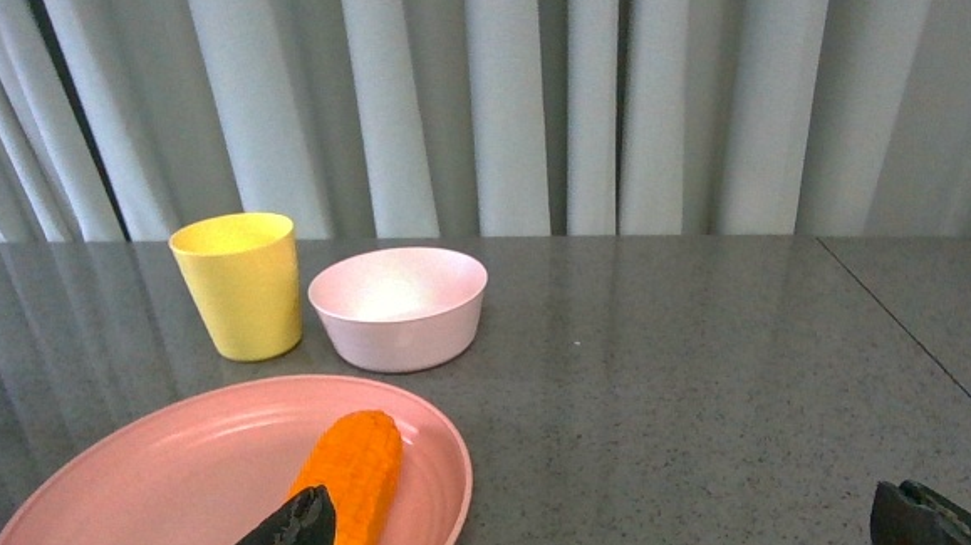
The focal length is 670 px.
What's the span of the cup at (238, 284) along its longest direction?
Roughly 10.2 cm
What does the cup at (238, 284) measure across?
Roughly 6.8 cm
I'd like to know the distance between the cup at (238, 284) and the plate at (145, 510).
Roughly 15.1 cm
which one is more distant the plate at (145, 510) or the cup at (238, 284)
The cup
